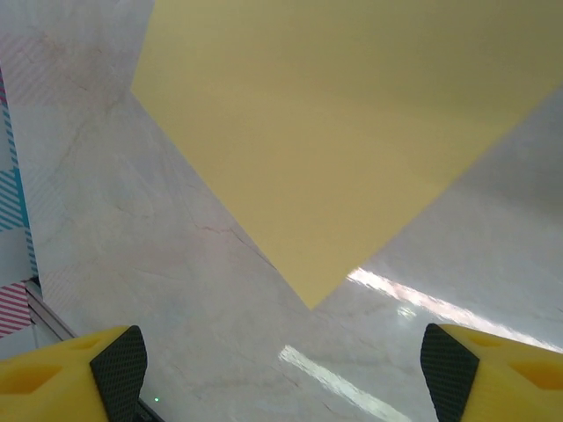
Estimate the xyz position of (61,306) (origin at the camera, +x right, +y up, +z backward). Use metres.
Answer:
(-0.292, -0.127, -0.463)

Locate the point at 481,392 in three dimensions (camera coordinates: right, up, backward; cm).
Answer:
(4.0, -3.5, -6.7)

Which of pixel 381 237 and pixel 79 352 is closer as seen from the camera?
pixel 79 352

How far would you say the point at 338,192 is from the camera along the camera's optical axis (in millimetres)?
166

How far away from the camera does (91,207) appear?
33.6 centimetres

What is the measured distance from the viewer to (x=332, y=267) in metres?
0.18

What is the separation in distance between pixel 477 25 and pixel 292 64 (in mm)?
78

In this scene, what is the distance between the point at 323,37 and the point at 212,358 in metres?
0.23

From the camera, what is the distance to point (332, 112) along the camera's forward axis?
159mm

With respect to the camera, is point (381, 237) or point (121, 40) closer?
point (381, 237)

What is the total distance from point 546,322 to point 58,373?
154mm

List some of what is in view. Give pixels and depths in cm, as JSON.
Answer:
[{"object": "table", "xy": [176, 290], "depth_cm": 27.6}]

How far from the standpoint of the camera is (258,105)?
18.3 cm

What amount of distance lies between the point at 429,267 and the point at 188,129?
0.16 m

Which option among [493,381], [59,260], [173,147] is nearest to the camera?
[493,381]

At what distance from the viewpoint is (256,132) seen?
18.8 centimetres

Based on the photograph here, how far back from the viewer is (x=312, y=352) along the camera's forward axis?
0.20 m

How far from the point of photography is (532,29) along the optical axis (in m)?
0.11
